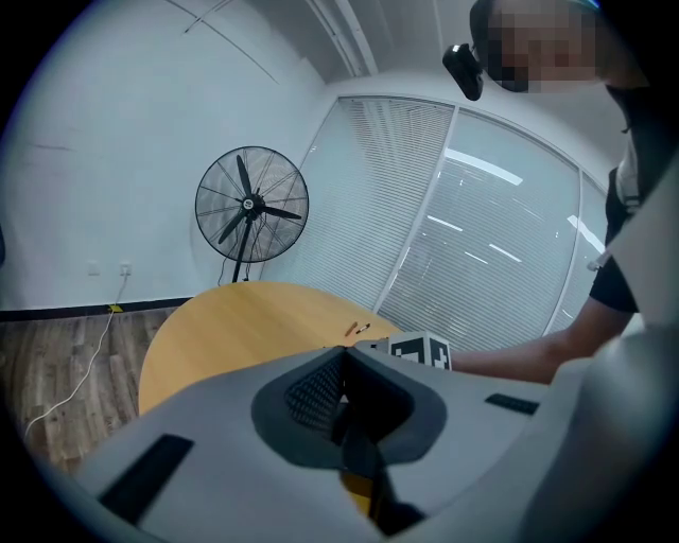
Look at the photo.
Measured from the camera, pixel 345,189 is 111.4cm away.
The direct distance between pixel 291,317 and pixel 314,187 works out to 110.0cm.
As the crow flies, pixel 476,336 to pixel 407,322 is 44.7cm.
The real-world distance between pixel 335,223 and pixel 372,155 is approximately 59.3cm.
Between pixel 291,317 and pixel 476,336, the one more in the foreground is pixel 291,317.
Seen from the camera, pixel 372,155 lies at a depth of 102.7cm.
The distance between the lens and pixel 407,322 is 93.8cm.
